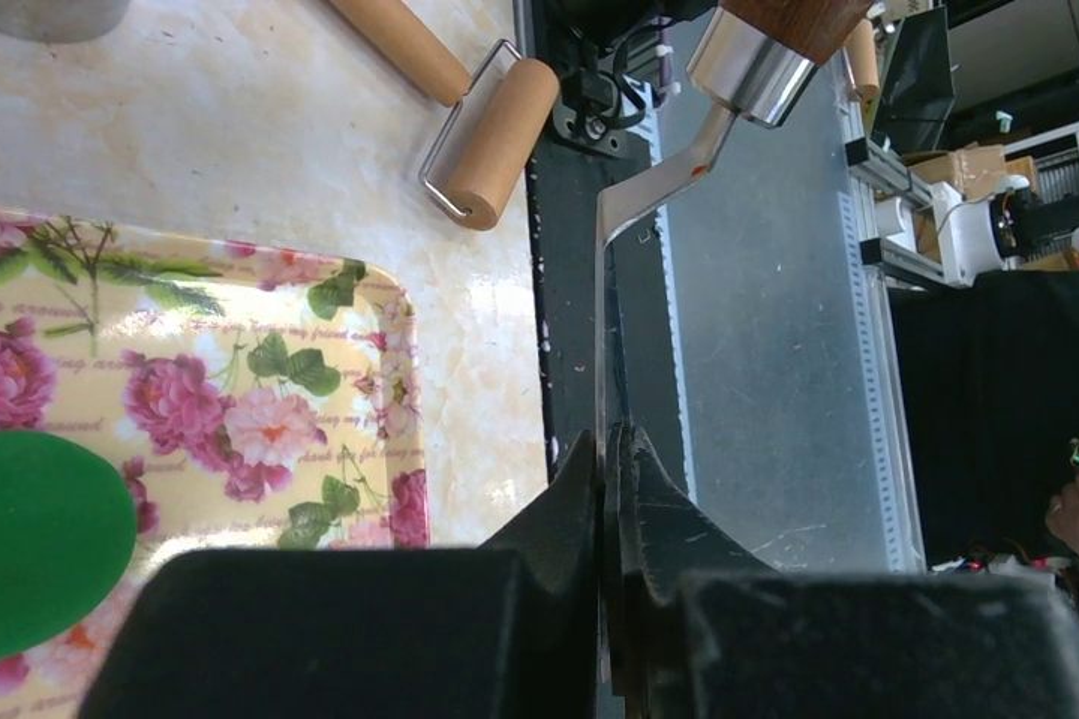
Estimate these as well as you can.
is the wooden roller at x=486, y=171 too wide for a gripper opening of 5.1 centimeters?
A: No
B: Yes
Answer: A
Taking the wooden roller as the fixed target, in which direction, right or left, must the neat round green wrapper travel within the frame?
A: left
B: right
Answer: B
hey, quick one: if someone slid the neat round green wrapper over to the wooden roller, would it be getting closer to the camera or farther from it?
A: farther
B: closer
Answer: A
